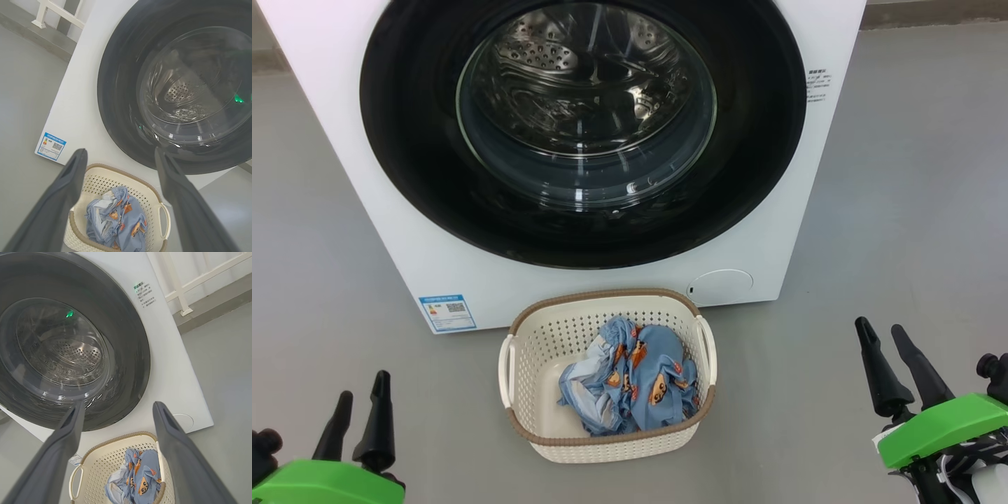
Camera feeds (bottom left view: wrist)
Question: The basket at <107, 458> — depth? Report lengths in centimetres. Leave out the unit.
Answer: 59.3

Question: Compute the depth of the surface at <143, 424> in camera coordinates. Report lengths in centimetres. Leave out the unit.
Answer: 55.1

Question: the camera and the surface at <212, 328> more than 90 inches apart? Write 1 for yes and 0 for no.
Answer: 0

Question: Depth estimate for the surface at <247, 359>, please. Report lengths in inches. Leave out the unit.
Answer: 27.6

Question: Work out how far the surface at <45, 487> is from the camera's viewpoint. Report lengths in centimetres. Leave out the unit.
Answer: 6.0

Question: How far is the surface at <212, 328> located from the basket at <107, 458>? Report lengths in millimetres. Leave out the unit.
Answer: 876

